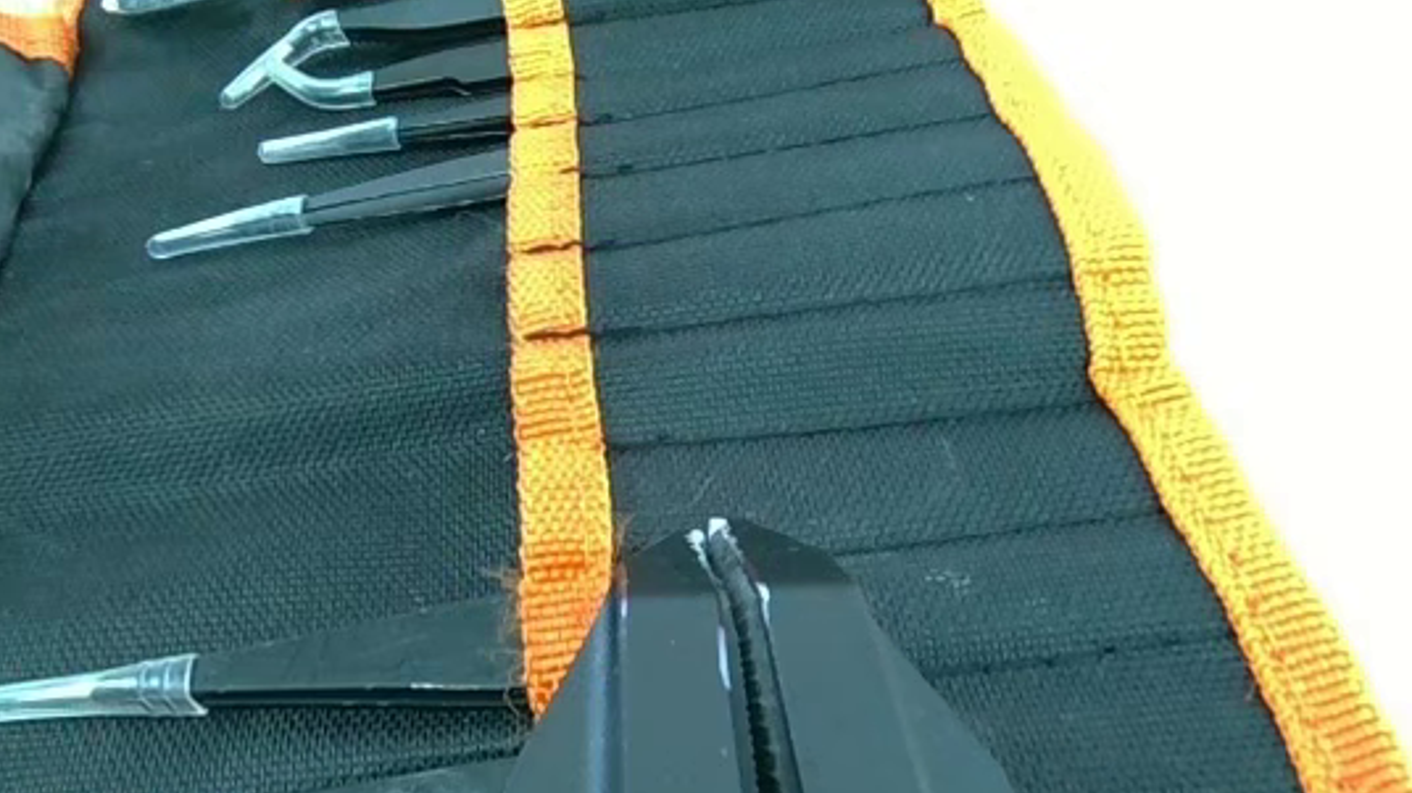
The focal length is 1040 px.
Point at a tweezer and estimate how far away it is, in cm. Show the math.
Pixel: (462, 183)
Endpoints: (149, 255), (506, 173)
Apparent size = √((506 - 149)² + (255 - 173)²) = 366 px
True size ≈ 5.6 cm
Depth = focal length · true size / apparent size = 1040 · 5.6 / 366 = 15.9 cm
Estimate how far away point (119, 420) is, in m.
0.135
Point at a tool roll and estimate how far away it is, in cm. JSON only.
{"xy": [807, 275], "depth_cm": 13.0}
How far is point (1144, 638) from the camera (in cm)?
9.9
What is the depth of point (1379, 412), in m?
0.107
